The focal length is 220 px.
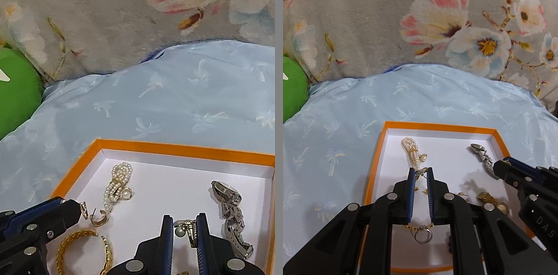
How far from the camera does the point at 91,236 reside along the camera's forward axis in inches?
7.79

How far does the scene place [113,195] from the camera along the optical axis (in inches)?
8.78

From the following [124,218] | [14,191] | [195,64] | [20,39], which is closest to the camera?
[124,218]

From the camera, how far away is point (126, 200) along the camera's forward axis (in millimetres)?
221

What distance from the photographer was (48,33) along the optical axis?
459mm

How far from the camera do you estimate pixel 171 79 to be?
35.4 centimetres

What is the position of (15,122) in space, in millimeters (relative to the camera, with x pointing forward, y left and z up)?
(498, 307, 47)

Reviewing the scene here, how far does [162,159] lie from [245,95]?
14.5cm

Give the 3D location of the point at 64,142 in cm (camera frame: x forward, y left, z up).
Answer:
(34.6, 11.7, -0.5)

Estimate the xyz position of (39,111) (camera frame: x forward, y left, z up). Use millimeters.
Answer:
(466, 221, 62)

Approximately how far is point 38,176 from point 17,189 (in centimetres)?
4.4

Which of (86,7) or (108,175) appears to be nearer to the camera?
(108,175)

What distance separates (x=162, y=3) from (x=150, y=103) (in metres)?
0.184

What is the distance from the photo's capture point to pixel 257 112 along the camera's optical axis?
253 mm

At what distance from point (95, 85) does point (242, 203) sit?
37.3 centimetres

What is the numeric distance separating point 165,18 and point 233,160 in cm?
29.8

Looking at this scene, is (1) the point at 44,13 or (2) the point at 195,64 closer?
(2) the point at 195,64

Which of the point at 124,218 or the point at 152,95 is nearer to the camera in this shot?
the point at 124,218

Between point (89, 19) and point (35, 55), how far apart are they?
196mm

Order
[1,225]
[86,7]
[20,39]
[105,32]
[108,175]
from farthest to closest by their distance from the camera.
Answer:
[20,39], [105,32], [86,7], [108,175], [1,225]

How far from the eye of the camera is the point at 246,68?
0.961ft

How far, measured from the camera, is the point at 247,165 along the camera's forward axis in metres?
0.191

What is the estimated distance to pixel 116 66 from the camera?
1.578 feet
